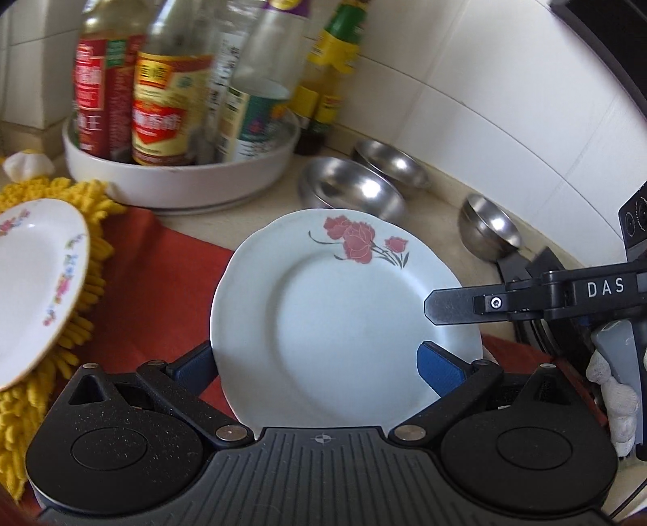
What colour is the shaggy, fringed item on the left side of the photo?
Yellow
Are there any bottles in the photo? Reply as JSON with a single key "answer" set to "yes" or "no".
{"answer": "yes"}
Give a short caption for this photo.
Robot gripper at a floral plate
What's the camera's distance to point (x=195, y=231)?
Approximately 26.1 cm
